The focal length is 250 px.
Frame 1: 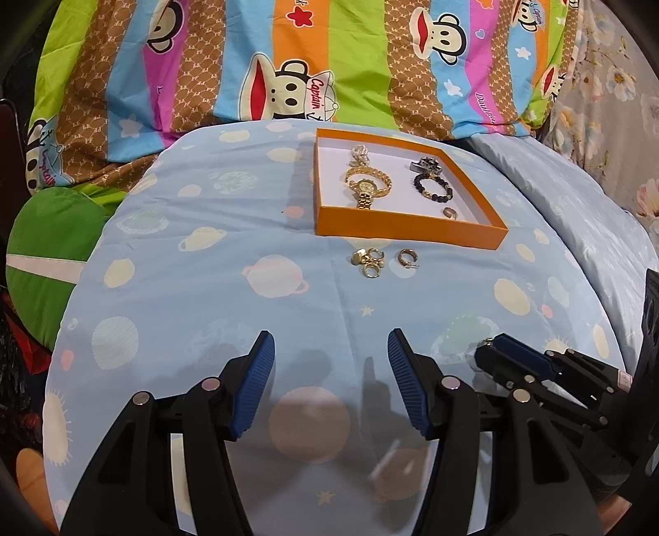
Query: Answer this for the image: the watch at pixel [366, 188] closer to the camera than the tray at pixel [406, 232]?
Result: No
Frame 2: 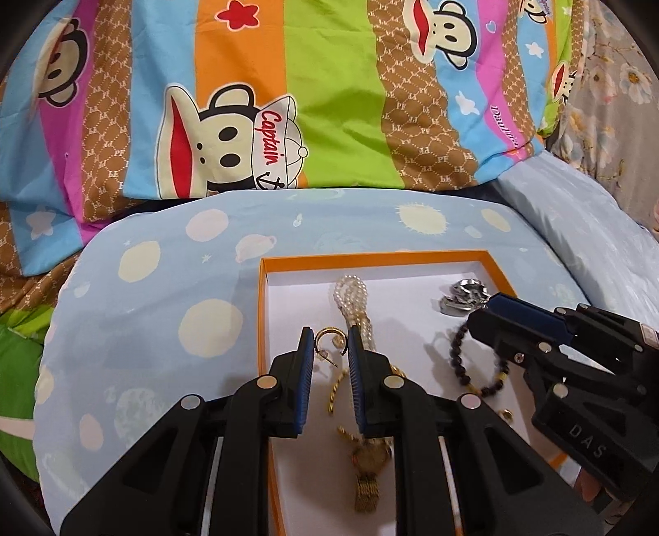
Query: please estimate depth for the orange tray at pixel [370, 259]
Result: About 19.6 cm
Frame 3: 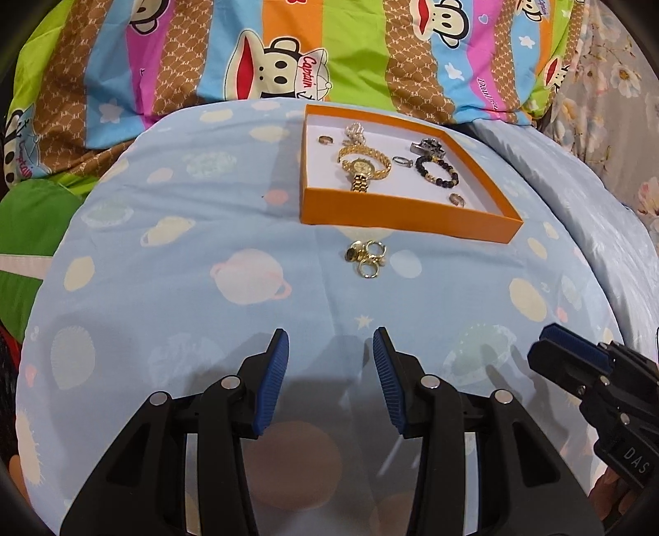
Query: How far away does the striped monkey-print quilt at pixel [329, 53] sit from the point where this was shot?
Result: About 38.3 cm
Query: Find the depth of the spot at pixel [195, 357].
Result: About 11.4 cm
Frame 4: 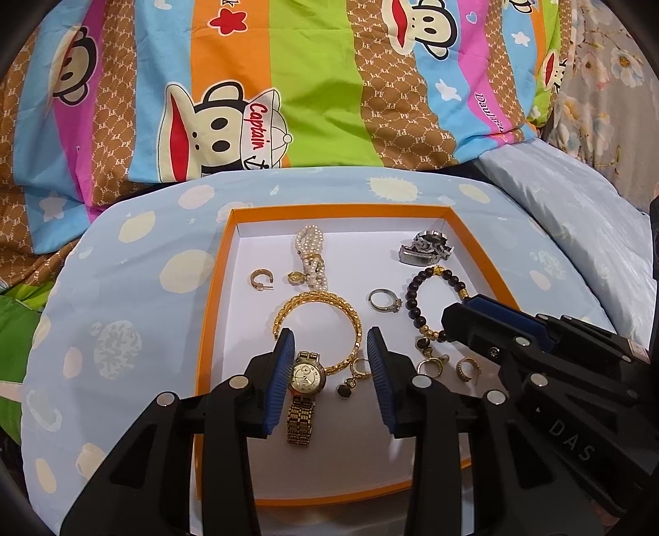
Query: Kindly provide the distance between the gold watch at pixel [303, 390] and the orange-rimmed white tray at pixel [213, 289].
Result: About 8.1 cm
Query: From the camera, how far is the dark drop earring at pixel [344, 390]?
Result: About 13.5 cm
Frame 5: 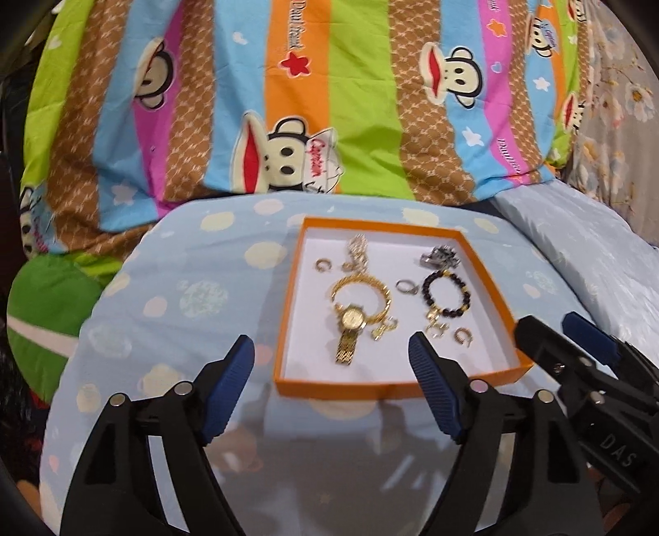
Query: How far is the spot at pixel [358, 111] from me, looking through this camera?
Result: About 43.9 cm
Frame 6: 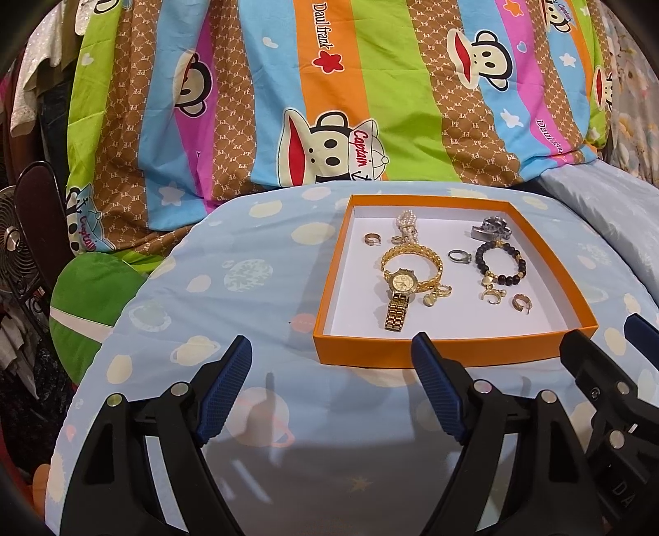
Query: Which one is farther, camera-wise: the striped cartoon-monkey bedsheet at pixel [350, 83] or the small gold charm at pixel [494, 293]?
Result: The striped cartoon-monkey bedsheet
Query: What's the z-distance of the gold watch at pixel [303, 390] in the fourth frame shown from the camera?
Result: About 12.3 cm
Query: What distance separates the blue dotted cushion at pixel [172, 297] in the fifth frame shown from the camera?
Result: About 22.7 cm
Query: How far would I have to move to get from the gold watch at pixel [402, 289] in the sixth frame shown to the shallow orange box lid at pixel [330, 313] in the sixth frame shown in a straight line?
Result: About 5.7 cm
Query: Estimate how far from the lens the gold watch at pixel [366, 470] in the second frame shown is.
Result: About 10.5 cm
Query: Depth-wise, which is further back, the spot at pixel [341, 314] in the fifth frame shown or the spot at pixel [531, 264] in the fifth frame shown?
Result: The spot at pixel [531, 264] in the fifth frame shown
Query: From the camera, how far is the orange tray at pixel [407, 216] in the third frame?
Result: About 17.9 cm
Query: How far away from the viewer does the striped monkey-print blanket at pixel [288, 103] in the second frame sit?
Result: About 29.3 cm
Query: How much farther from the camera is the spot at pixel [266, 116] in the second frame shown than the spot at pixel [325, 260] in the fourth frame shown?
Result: 9.2 cm
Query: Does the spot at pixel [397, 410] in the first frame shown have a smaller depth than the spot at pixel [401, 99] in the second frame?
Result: Yes
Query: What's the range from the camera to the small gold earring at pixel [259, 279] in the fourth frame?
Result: About 18.8 cm
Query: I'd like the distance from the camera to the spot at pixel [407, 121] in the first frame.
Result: About 51.1 cm
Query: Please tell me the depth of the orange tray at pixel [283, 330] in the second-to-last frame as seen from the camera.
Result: About 18.1 cm
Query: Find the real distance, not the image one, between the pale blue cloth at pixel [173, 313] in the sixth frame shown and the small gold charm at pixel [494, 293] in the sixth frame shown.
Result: About 29.1 cm
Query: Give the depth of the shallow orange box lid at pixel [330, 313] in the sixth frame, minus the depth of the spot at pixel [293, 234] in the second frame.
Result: -6.4 cm
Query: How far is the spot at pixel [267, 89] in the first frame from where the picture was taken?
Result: About 41.5 cm
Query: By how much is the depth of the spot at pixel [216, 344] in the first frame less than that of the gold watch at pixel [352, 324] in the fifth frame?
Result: 5.4 cm
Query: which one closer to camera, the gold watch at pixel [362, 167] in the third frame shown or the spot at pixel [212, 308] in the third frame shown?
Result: The spot at pixel [212, 308] in the third frame shown
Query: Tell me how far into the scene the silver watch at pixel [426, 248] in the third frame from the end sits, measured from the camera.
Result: About 21.2 cm
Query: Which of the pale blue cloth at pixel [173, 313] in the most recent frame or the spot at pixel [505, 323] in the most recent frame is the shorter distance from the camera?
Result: The spot at pixel [505, 323] in the most recent frame
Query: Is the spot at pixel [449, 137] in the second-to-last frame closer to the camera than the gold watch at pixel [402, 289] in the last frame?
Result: No
